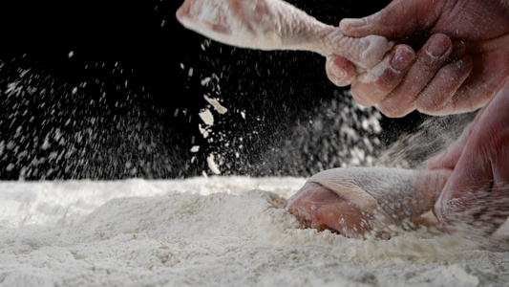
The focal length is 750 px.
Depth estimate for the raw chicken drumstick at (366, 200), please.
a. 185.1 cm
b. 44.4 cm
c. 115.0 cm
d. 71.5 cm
b
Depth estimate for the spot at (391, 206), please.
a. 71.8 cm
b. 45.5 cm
b
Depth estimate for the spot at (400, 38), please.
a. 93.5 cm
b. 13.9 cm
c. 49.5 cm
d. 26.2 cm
c
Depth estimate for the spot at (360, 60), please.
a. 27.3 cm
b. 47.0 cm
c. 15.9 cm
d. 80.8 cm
b
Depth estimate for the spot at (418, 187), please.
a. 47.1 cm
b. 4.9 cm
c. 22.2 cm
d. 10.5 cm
a
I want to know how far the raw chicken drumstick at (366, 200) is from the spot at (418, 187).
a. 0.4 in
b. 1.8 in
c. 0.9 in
b
